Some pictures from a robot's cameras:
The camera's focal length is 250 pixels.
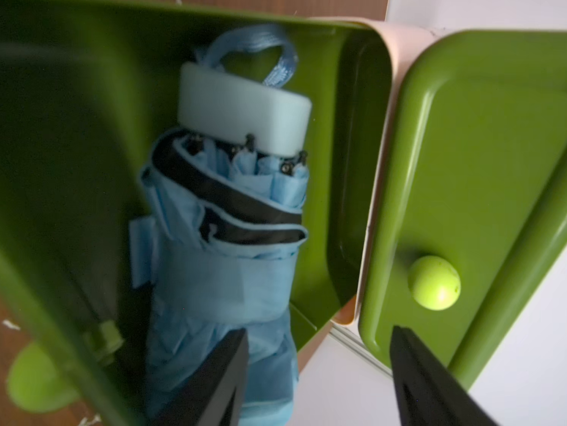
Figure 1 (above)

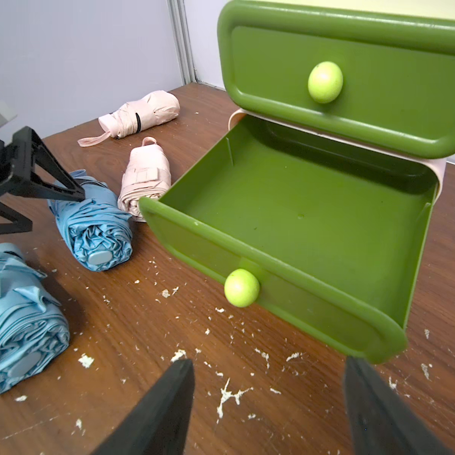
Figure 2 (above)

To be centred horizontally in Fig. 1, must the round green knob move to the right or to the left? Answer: Left.
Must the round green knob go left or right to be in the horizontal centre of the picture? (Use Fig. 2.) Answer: Left.
